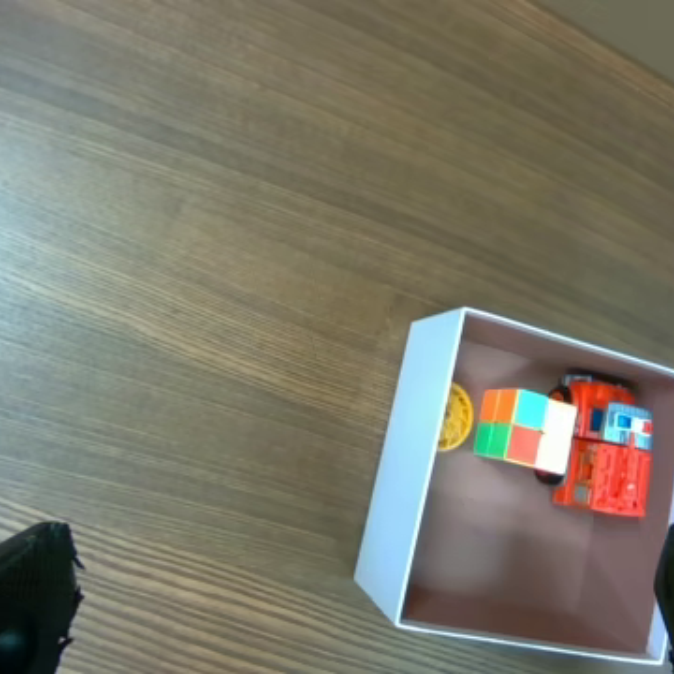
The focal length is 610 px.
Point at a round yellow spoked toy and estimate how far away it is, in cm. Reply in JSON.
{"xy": [463, 409], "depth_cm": 45.5}
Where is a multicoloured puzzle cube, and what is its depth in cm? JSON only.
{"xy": [525, 427], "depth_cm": 41.8}
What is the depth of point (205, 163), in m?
0.424
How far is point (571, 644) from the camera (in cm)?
39.4
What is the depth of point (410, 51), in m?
0.477
